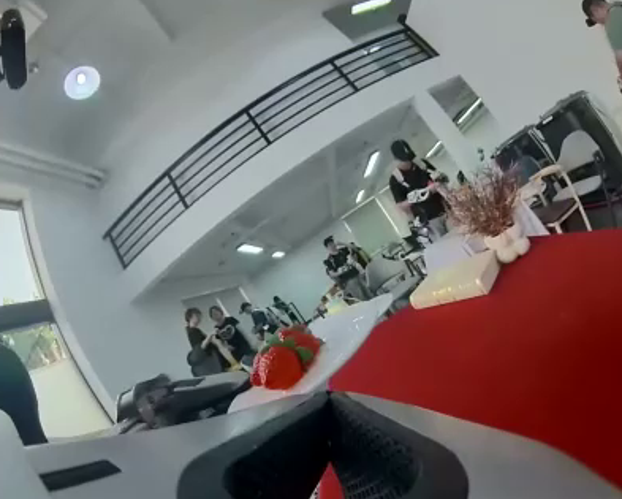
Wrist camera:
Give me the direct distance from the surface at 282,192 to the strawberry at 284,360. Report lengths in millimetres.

3925

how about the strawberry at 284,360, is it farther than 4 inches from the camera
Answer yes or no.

Yes.

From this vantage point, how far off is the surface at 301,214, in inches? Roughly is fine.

197

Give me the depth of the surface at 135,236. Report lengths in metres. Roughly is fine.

3.43

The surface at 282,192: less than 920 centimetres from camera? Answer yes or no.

Yes.

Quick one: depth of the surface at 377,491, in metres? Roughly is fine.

0.06

